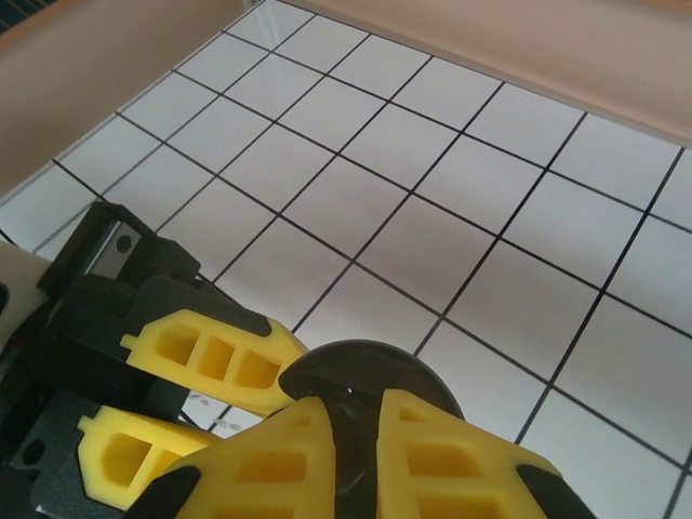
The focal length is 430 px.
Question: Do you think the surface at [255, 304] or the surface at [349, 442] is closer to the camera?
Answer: the surface at [349, 442]

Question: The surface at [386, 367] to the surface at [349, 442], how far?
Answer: approximately 0.7 inches

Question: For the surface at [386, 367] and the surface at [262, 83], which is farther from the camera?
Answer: the surface at [262, 83]

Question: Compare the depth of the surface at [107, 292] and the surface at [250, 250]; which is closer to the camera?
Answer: the surface at [107, 292]

